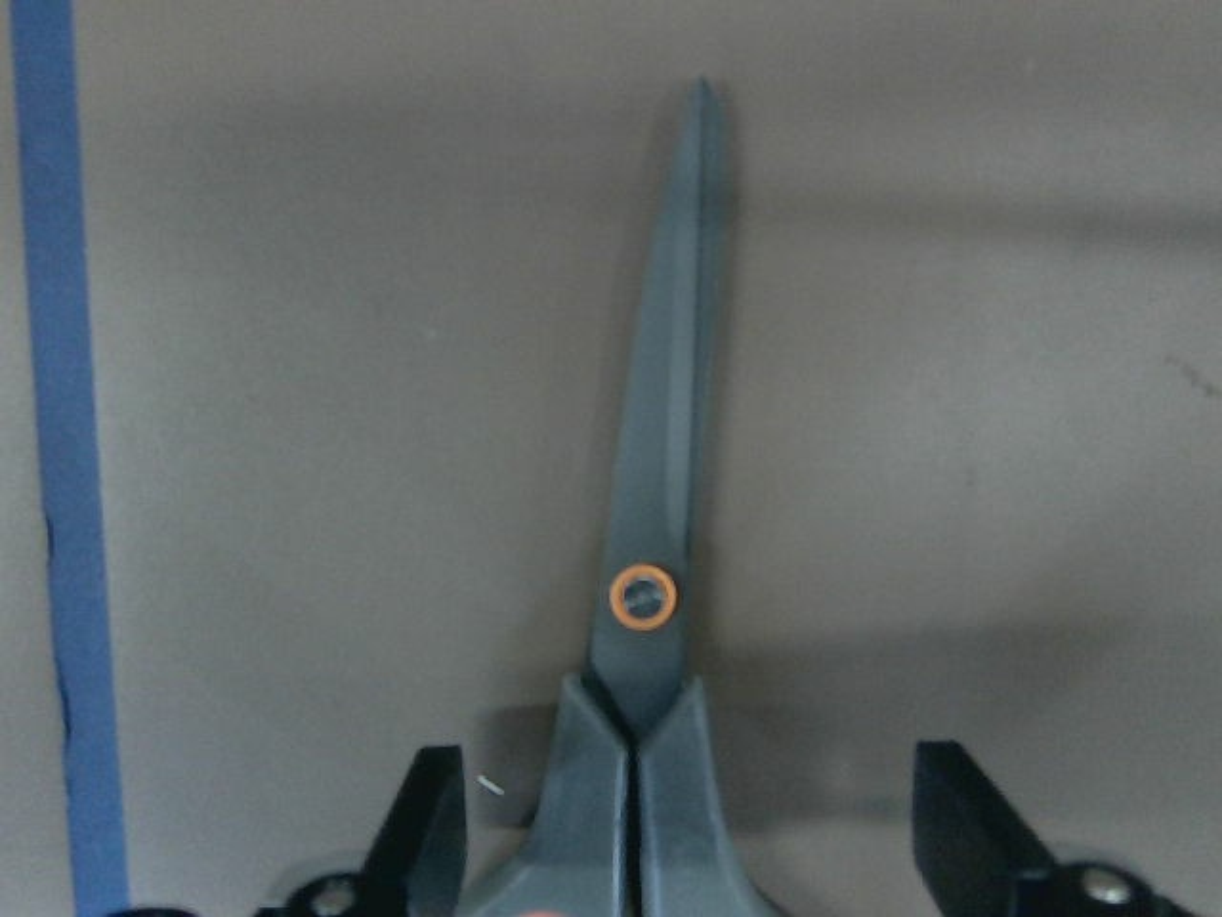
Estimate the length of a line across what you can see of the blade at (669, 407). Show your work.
Real size ≈ 1.3 cm
Edges: (626, 404), (704, 410)
Size in the image = √((704 - 626)² + (410 - 404)²) = 78 px
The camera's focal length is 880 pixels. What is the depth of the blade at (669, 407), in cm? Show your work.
Distance = focal length × real size / size in the image = 880 × 1.3 / 78 = 14.7 cm
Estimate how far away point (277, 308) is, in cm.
14.6
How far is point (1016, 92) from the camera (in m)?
0.142
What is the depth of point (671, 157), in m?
0.143
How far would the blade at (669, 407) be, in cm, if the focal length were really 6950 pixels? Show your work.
Distance = focal length × real size / size in the image = 6950 × 1.3 / 78 = 115.8 cm
